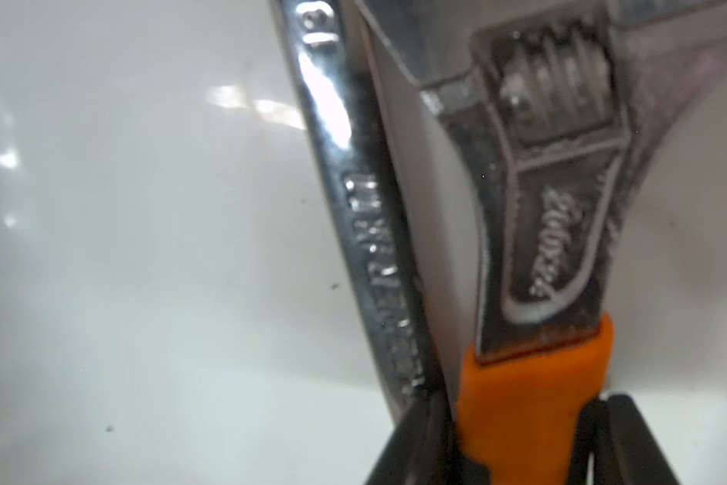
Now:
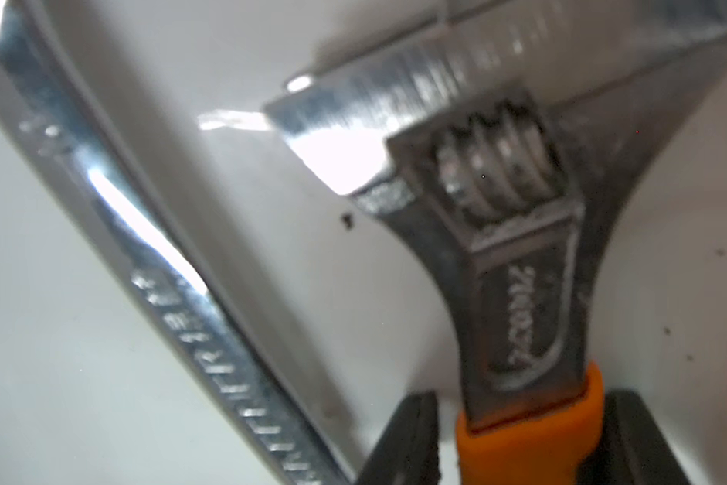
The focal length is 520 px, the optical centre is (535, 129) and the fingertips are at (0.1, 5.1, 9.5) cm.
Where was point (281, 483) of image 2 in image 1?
[389, 404]
